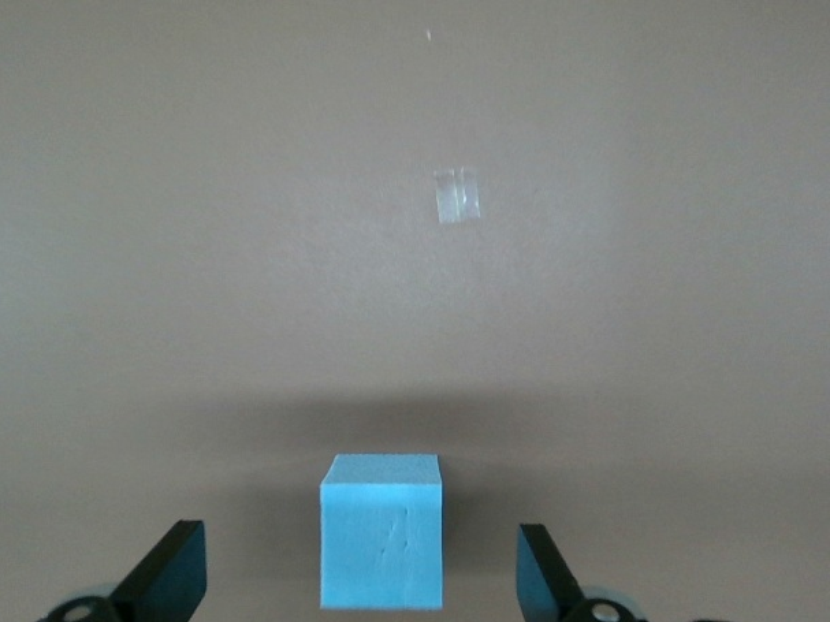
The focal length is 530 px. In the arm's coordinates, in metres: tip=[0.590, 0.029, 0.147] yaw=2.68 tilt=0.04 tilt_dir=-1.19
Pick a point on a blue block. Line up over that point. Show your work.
Blue block: pixel (382, 531)
Spot straight below the gripper: (386, 428)
Gap right in the image ~ 0.001 m
Gap up in the image ~ -0.029 m
Image right, in the arm's axes = (cos(yaw), sin(yaw)) = (cos(2.68), sin(2.68)) = (-0.895, 0.445)
Image up, in the arm's axes = (-sin(yaw), cos(yaw)) = (-0.445, -0.895)
Move = gap right * image right + gap up * image up = 0.001 * (-0.895, 0.445) + (-0.029) * (-0.445, -0.895) = (0.012, 0.026) m
Target = tip + move = (0.590, 0.029) + (0.012, 0.026) = (0.602, 0.055) m
Length of the move = sqrt(0.012**2 + 0.026**2) = 0.029 m
Already lined up (within 0.02 m)? 0.029 >= 0.02, so no
